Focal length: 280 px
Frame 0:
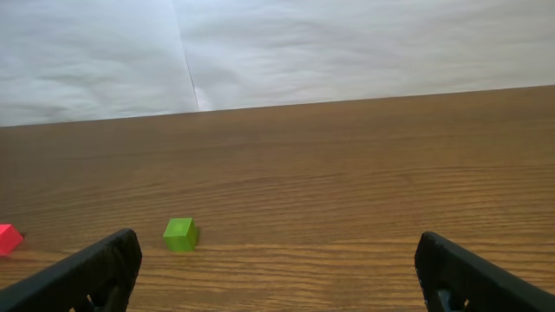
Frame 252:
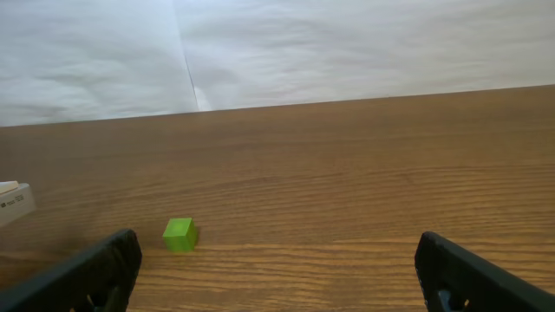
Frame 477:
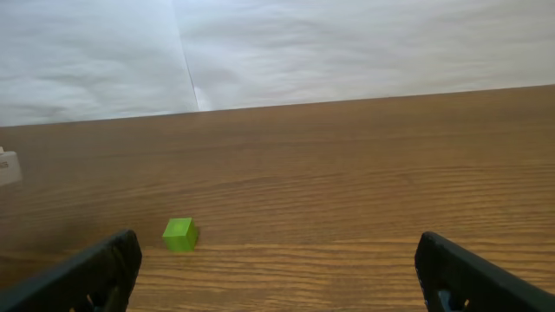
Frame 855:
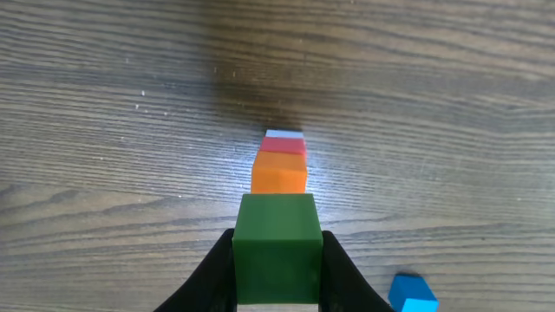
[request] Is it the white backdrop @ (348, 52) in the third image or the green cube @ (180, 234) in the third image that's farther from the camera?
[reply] the white backdrop
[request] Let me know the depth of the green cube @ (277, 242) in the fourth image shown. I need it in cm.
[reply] 8 cm
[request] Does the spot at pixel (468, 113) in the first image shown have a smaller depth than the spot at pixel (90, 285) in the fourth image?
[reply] no
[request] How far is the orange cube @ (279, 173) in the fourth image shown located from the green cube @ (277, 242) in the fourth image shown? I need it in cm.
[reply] 5 cm
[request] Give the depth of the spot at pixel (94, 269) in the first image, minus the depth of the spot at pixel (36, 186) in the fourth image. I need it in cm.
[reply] -15 cm
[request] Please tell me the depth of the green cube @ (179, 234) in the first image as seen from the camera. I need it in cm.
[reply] 30 cm
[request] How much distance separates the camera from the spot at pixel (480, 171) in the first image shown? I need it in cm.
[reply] 38 cm
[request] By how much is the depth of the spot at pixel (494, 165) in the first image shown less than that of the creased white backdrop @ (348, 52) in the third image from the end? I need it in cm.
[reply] 18 cm
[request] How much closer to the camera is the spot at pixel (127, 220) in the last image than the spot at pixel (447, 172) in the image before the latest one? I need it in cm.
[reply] 16 cm
